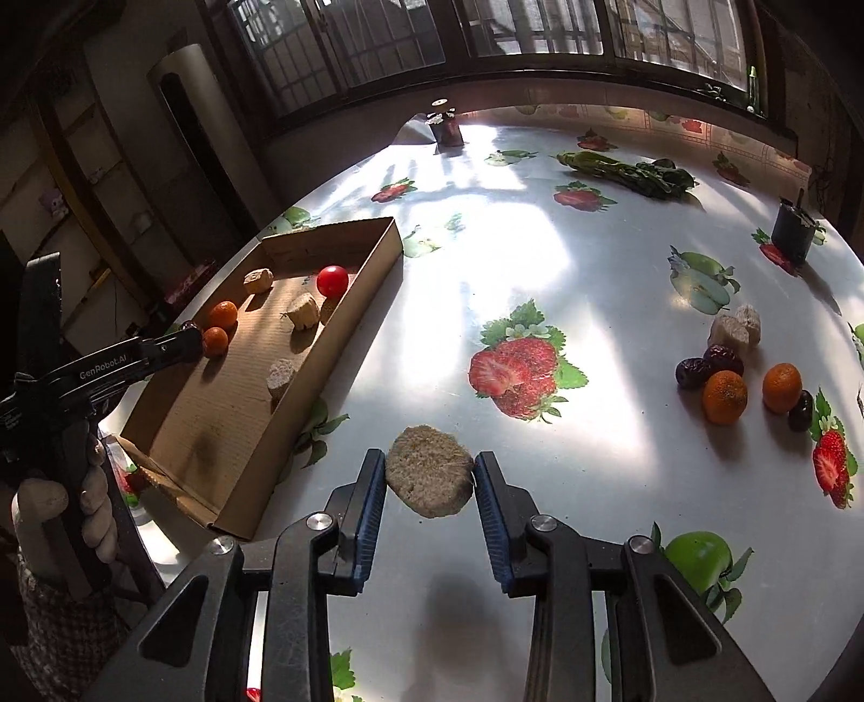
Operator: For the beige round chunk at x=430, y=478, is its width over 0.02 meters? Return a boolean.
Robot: true
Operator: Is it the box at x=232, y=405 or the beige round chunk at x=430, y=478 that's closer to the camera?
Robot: The nearer to the camera, of the box at x=232, y=405 and the beige round chunk at x=430, y=478, is the beige round chunk.
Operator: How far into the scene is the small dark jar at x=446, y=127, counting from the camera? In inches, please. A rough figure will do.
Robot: The estimated depth of the small dark jar at x=446, y=127 from the camera is 21 inches.
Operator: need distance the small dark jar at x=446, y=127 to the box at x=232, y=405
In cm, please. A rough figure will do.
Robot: From the small dark jar at x=446, y=127 to the box at x=232, y=405 it is 62 centimeters.
